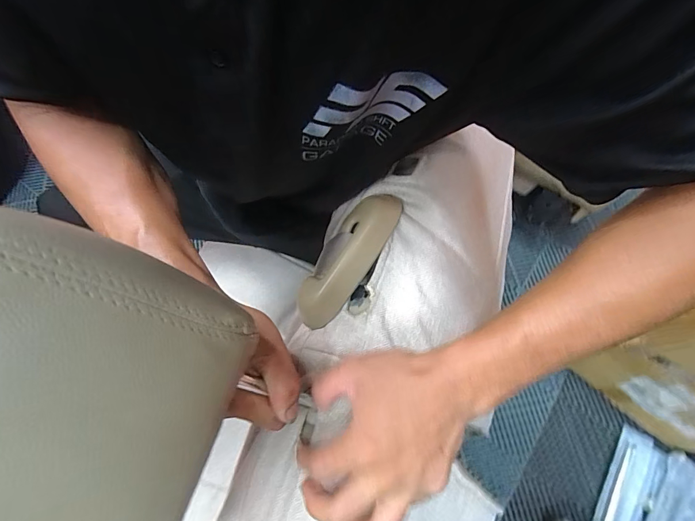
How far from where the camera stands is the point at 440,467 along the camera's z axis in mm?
253

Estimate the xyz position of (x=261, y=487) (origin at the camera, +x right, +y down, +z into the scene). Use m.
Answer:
(-0.074, 0.197, 0.313)

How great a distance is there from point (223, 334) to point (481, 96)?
0.218m

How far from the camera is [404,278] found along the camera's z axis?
350 mm

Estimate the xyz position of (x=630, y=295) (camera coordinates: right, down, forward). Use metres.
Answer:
(0.175, 0.022, 0.224)

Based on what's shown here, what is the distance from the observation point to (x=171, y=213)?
33.0 cm

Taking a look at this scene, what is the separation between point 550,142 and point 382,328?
0.198m

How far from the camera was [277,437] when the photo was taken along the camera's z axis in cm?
32.5

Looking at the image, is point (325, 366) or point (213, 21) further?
point (325, 366)

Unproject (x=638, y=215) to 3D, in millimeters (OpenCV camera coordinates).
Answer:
(181, -28, 225)

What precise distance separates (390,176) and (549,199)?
70.3 cm

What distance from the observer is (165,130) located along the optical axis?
0.278 meters

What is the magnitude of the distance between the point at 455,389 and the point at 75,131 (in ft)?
1.198

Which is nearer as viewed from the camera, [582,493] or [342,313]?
[342,313]

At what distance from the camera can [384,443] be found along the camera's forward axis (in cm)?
24.1

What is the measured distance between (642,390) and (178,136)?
994 millimetres

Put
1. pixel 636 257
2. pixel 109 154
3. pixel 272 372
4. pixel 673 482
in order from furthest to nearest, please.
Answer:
pixel 673 482 > pixel 109 154 > pixel 272 372 > pixel 636 257

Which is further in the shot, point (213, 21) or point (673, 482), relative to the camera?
point (673, 482)

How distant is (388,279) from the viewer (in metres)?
0.352

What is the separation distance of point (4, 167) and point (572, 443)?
1739mm

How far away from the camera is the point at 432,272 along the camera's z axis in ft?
1.184

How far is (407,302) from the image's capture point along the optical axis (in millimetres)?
345

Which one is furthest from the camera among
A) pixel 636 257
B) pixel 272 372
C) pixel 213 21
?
pixel 272 372
